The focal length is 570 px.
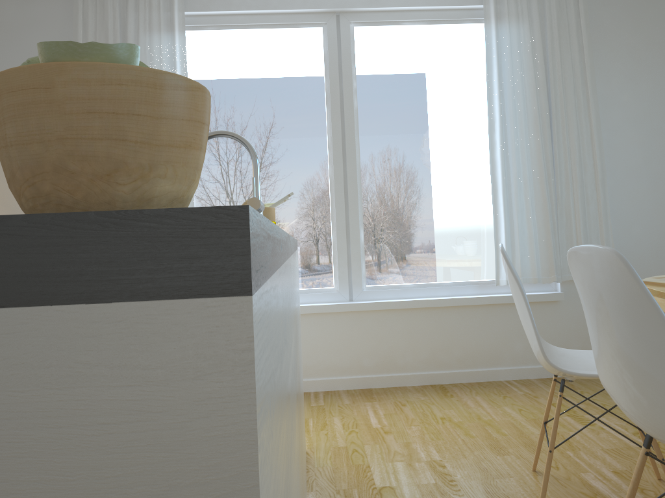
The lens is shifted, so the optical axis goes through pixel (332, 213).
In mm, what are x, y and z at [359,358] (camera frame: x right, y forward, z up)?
(171, 3651, -925)

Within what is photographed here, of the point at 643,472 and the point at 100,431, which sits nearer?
the point at 100,431

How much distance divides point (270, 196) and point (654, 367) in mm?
2822

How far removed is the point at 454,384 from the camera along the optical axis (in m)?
3.63

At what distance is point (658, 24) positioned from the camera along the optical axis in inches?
153

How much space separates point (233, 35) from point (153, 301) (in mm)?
3813

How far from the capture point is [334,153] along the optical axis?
149 inches

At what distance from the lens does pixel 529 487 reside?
2.11 metres

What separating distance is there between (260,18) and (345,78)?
682 millimetres

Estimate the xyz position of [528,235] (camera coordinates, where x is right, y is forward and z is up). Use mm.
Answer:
(1241, 3642, -145)

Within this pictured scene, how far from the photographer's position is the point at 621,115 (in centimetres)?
383

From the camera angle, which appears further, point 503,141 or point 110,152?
point 503,141

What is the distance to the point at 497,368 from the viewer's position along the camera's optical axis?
3690 millimetres

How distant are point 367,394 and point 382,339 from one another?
358mm

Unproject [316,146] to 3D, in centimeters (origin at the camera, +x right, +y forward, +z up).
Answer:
(-11, 380, 44)

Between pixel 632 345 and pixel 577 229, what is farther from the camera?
pixel 577 229

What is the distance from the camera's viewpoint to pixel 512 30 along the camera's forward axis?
3.74 metres

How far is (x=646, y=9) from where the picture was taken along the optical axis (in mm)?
3876

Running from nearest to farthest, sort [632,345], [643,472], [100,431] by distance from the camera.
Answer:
[100,431] → [632,345] → [643,472]

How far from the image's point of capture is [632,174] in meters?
3.81

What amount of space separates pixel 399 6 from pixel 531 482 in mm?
2894

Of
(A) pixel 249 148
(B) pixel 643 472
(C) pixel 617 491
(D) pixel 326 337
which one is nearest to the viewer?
(A) pixel 249 148

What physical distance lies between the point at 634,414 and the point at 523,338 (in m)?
2.46
